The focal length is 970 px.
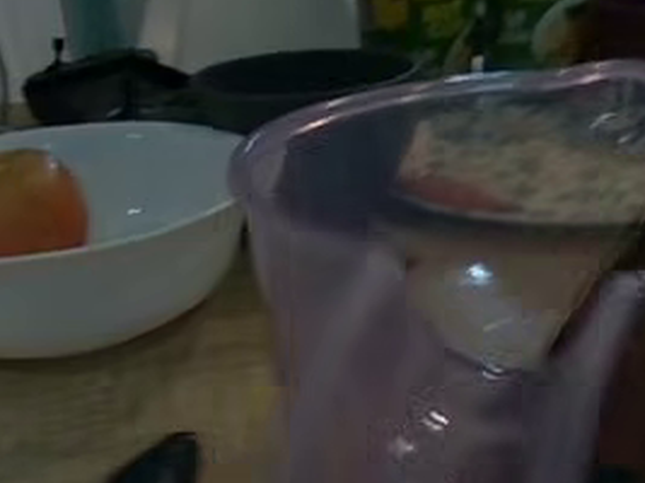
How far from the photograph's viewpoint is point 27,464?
261 millimetres

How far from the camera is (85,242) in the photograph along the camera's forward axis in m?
0.341

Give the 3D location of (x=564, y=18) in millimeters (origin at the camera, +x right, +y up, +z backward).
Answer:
(132, 122, -553)

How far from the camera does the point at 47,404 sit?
29.0 cm

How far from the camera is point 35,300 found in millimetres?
273

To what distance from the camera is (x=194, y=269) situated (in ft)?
0.998

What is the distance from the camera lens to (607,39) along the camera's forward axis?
0.518m

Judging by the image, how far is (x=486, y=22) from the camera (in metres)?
0.572

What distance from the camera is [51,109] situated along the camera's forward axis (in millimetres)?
554

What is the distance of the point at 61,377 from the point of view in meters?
0.306
